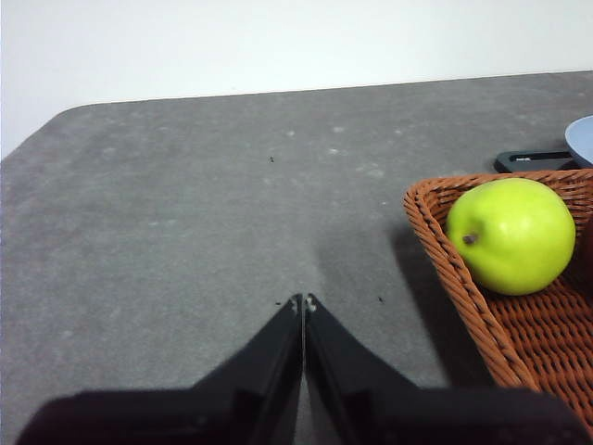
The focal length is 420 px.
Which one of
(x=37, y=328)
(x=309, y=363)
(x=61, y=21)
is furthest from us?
(x=61, y=21)

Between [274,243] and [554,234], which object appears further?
[274,243]

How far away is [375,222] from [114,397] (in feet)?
1.106

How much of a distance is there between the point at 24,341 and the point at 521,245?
1.032 ft

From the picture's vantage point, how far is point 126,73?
69.6 centimetres

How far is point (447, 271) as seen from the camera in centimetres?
22.5

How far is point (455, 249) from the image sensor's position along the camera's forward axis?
0.237 m

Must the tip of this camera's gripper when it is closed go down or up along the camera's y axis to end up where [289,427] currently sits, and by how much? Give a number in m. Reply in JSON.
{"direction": "down", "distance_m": 0.023}

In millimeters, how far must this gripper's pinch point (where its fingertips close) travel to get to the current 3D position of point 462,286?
120

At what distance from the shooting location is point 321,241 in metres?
0.359

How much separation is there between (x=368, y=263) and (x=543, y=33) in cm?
65.0

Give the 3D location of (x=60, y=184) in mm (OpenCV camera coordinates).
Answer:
(-270, -42, 471)

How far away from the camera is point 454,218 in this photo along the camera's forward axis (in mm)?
265

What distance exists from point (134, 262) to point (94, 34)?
0.491 metres

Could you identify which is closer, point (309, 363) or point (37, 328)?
point (309, 363)

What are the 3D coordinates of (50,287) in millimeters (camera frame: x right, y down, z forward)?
(-193, 49, 322)

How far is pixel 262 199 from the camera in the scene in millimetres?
423

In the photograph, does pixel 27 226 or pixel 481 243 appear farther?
pixel 27 226

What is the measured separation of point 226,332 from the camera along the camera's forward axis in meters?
0.278

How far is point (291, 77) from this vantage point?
0.727m

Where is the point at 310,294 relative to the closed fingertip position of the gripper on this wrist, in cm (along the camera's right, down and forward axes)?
(0.4, 2.0, 16.8)

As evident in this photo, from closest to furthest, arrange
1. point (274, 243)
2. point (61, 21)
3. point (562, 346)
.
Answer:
point (562, 346), point (274, 243), point (61, 21)

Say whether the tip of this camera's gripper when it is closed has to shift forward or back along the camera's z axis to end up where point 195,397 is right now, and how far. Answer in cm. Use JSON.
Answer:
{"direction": "back", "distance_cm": 6.7}

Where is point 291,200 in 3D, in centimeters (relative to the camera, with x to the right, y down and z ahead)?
(-1.2, -2.2, 41.9)

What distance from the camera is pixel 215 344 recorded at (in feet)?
0.885

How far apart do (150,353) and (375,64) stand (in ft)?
2.053

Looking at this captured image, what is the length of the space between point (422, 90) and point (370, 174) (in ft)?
1.053
